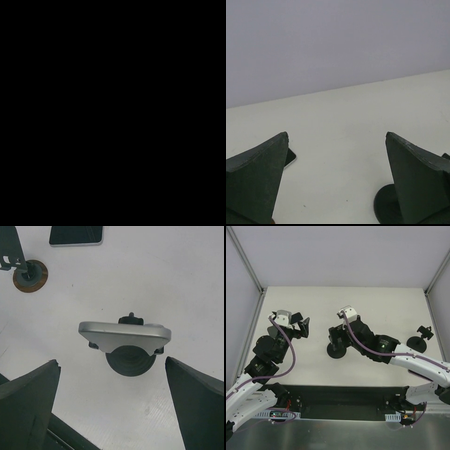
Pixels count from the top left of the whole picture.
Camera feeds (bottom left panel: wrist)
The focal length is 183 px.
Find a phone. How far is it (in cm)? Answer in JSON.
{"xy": [76, 234], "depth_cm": 48.5}
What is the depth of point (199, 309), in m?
0.418
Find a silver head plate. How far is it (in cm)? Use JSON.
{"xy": [124, 334], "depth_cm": 13.6}
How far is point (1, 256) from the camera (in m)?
0.402
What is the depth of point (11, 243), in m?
0.376
